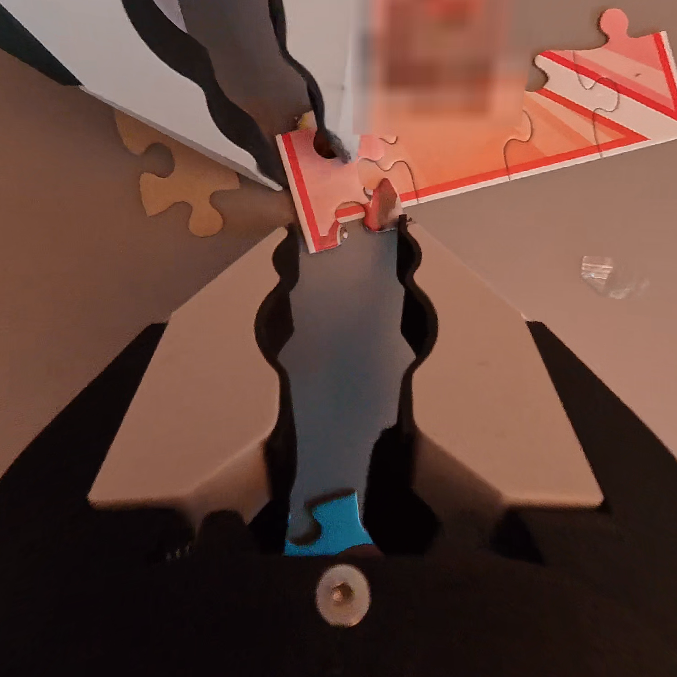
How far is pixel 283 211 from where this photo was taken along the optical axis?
0.15 m

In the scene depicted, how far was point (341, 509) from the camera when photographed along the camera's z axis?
16.0cm

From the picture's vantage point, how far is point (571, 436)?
0.241ft

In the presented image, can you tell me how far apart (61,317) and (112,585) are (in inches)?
4.91

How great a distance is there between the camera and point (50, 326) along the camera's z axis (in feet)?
0.51

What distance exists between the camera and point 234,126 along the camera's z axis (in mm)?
120

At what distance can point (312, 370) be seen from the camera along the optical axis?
15.7cm

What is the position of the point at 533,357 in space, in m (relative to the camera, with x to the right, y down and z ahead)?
(0.036, 0.002, 0.086)

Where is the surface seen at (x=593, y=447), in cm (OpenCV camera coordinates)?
(3.8, 1.5, 7.2)

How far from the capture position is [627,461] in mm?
70

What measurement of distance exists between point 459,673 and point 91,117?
6.82 inches

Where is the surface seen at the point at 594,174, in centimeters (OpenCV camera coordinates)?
(8.8, -5.7, 15.0)

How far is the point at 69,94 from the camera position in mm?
148

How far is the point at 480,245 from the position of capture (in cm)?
15.3
